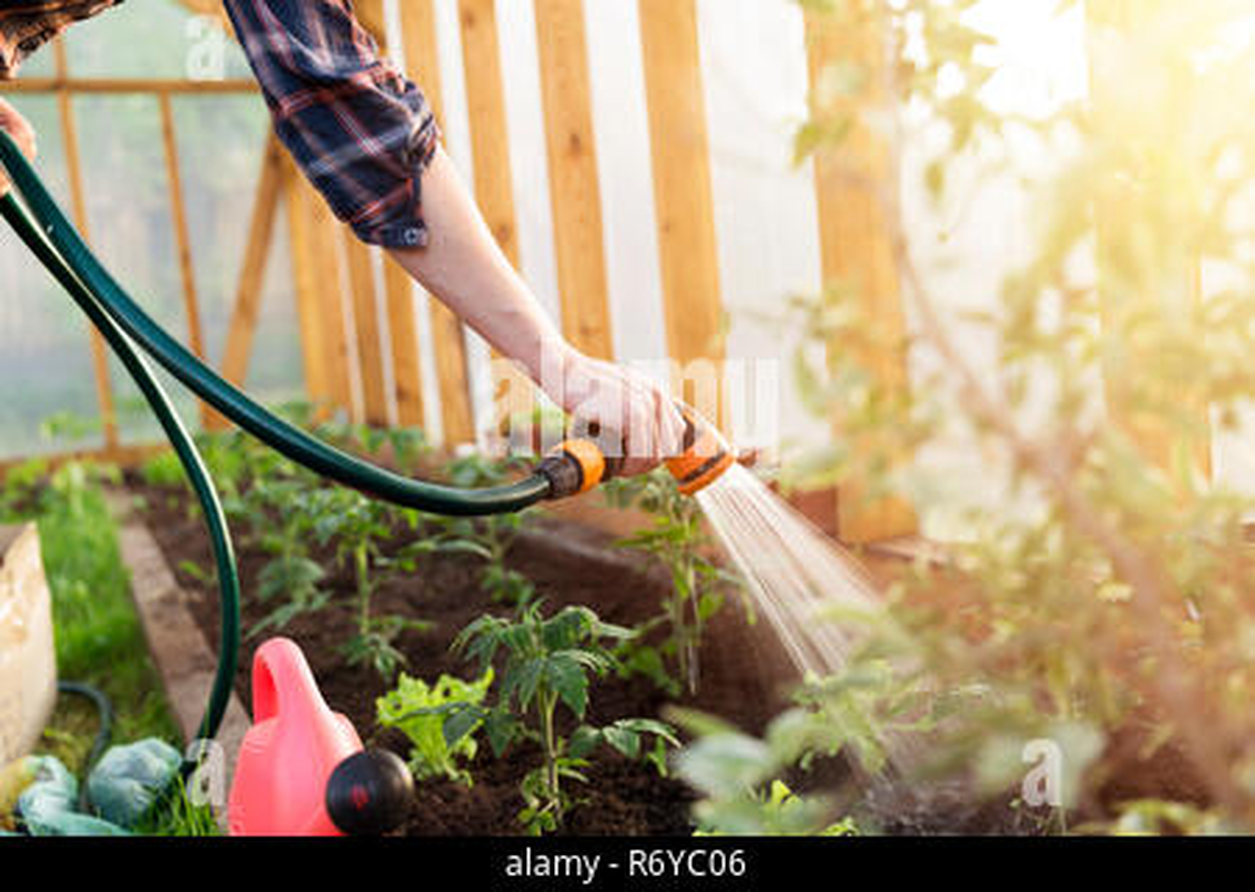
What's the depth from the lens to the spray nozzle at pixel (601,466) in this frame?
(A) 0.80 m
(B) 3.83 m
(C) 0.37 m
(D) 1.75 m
(D)

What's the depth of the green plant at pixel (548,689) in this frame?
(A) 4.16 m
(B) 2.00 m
(B)

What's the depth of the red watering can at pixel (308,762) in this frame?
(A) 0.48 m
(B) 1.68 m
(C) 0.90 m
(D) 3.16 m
(B)

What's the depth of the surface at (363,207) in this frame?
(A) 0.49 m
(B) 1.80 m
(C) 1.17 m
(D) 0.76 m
(B)

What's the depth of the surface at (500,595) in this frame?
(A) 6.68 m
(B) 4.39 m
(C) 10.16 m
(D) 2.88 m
(D)

